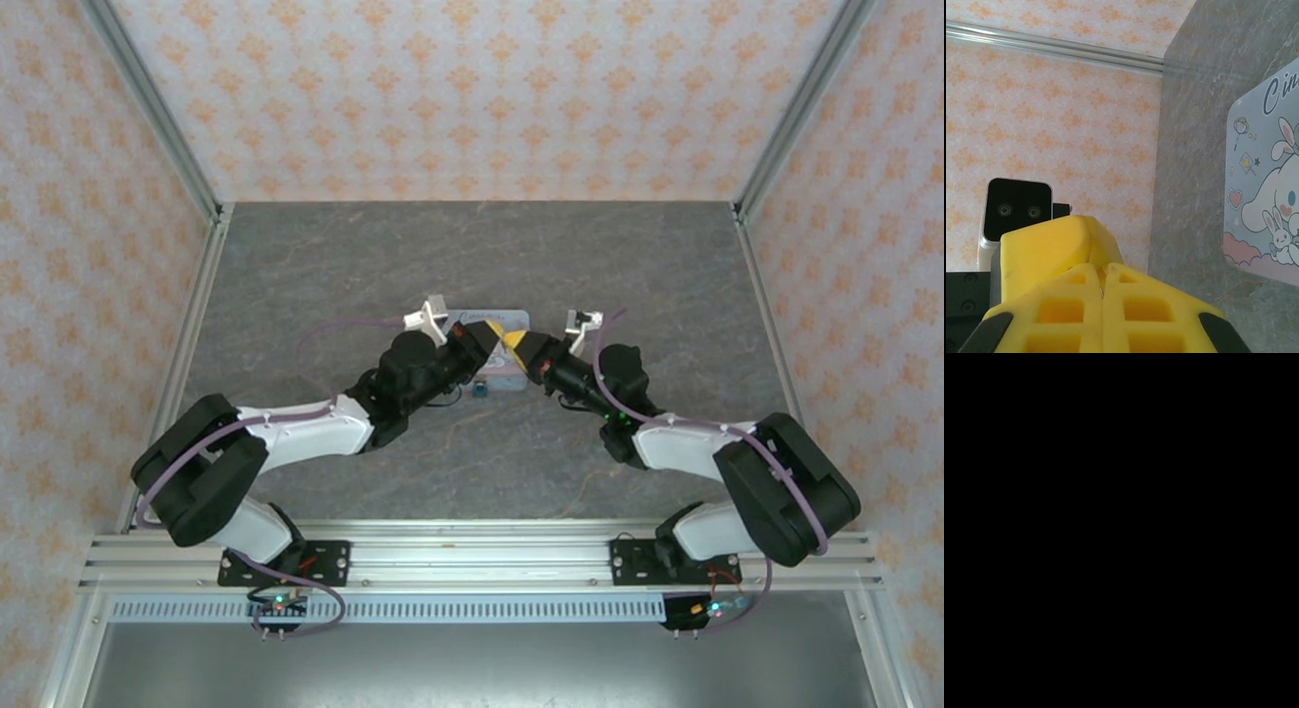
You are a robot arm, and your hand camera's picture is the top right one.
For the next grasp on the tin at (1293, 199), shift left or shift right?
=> right
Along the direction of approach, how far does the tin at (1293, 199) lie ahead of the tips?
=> 0.071 m
